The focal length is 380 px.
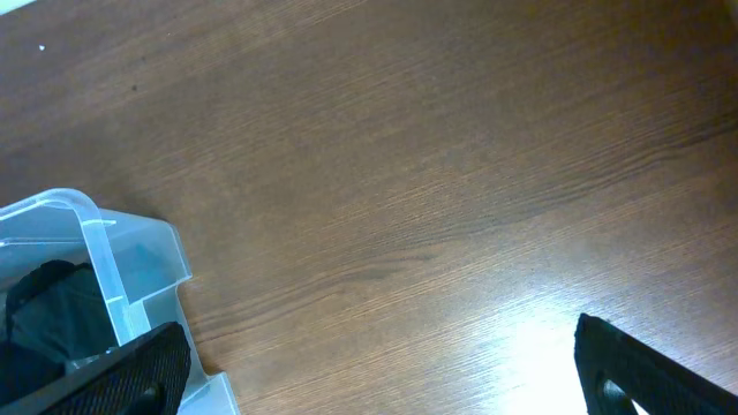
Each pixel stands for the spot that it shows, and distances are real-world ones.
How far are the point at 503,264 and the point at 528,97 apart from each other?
17.3cm

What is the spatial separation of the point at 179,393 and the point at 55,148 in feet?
1.459

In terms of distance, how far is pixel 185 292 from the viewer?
1.275 ft

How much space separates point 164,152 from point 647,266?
1.675 feet

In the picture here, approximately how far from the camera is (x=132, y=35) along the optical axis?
1.330 ft

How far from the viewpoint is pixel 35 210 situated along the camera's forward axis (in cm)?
26.6

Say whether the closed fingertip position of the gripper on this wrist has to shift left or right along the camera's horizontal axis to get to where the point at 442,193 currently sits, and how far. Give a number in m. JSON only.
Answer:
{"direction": "right", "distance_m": 0.078}

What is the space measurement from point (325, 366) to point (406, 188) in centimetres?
19.8

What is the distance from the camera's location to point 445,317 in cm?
37.6

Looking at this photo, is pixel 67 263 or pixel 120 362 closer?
pixel 120 362

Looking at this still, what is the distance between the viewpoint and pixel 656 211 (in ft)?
1.221

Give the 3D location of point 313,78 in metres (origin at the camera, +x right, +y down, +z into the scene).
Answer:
(-0.055, -0.134, 0.394)

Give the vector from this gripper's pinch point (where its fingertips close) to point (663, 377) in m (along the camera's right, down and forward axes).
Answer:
(0.052, -0.005, -0.031)

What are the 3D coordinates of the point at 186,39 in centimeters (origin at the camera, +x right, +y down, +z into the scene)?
(-19.4, -18.0, 40.3)

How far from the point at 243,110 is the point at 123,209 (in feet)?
0.544

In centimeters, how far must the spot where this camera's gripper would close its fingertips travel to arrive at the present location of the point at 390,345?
30.2

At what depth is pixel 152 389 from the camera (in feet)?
0.248

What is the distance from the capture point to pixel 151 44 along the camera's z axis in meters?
0.404

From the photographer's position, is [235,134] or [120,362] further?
[235,134]

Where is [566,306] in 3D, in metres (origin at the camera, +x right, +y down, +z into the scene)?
(0.201, 0.100, 0.372)

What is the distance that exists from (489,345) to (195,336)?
0.300m

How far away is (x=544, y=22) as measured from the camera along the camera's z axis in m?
0.387

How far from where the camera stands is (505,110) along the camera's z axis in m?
0.384

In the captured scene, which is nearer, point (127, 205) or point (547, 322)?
point (547, 322)

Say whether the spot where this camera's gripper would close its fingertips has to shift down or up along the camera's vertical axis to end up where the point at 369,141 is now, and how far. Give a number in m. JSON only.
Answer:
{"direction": "up", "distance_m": 0.102}
